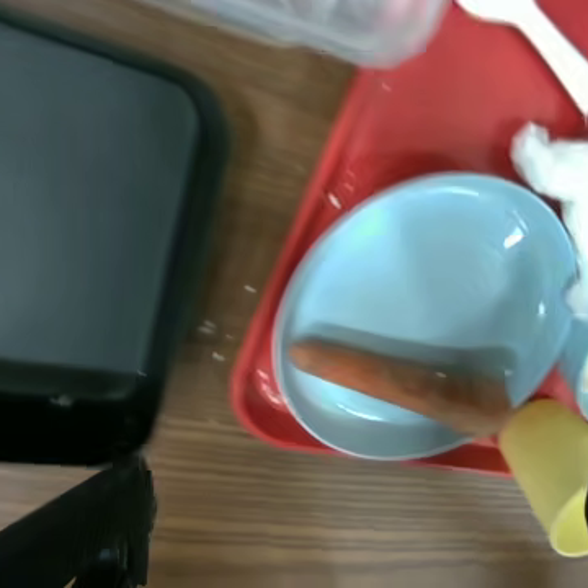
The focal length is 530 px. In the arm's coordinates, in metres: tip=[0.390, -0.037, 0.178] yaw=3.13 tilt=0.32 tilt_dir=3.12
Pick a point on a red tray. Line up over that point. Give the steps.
Red tray: at (433, 115)
Spot straight below the gripper: (250, 200)
Error right in the image ~ 0.092 m
Error up in the image ~ 0.037 m
Image right, in the arm's axes = (cos(yaw), sin(yaw)) = (cos(3.13), sin(3.13)) = (-1.000, 0.012)
Image up, in the arm's axes = (-sin(yaw), cos(yaw)) = (-0.012, -1.000)
Move = error right * image right + error up * image up = 0.092 * (-1.000, 0.012) + 0.037 * (-0.012, -1.000) = (-0.092, -0.036) m
Target = tip + move = (0.390, -0.037) + (-0.092, -0.036) = (0.298, -0.073) m
Distance to move = sqrt((-0.092)**2 + (-0.036)**2) = 0.099 m
Lined up already (within 0.02 m)? 0.099 >= 0.02, so no
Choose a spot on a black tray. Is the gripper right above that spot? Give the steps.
Black tray: at (12, 353)
Spot straight below the gripper: (250, 200)
Error right in the image ~ -0.117 m
Error up in the image ~ -0.064 m
Image right, in the arm's axes = (cos(yaw), sin(yaw)) = (cos(3.13), sin(3.13)) = (-1.000, 0.012)
Image up, in the arm's axes = (-sin(yaw), cos(yaw)) = (-0.012, -1.000)
Move = error right * image right + error up * image up = -0.117 * (-1.000, 0.012) + (-0.064) * (-0.012, -1.000) = (0.118, 0.063) m
Target = tip + move = (0.390, -0.037) + (0.118, 0.063) = (0.508, 0.026) m
Distance to move = sqrt(0.118**2 + 0.063**2) = 0.134 m
Lined up (within 0.02 m)? 0.134 >= 0.02, so no
